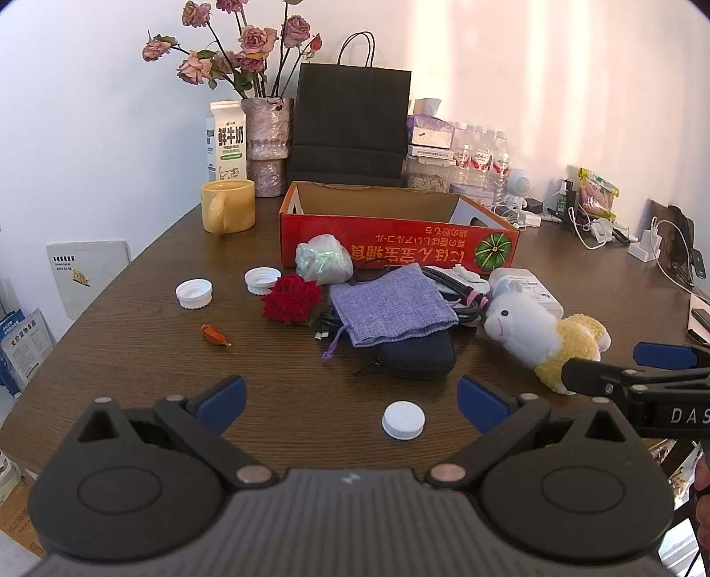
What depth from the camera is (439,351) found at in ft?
0.852

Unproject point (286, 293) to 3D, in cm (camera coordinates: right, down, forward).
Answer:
(-6.2, -0.3, 31.2)

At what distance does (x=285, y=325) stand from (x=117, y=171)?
887mm

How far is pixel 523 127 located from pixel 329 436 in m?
0.964

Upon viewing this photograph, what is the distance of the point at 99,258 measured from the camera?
894mm

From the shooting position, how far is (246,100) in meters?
0.623

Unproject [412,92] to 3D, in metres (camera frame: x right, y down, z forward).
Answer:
(0.157, -0.528, 0.734)

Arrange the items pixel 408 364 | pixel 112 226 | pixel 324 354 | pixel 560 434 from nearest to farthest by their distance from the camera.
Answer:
pixel 560 434 < pixel 408 364 < pixel 324 354 < pixel 112 226

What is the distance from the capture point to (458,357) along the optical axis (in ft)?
0.971

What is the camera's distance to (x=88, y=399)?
0.656 feet

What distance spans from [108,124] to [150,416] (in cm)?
106.3

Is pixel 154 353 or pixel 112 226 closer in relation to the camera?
pixel 154 353

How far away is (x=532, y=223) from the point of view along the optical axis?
2.464ft

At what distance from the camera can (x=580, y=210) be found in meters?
0.845

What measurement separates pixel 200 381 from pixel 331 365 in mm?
112

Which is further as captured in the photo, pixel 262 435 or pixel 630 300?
pixel 630 300

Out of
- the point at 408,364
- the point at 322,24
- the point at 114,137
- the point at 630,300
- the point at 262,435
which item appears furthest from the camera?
the point at 114,137

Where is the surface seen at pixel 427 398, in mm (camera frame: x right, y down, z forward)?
(59, 82, 250)

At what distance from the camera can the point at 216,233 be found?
48.8 centimetres

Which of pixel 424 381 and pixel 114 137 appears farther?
pixel 114 137

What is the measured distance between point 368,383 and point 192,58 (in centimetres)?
66.6

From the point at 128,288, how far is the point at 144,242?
675mm

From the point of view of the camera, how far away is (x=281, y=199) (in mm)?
734
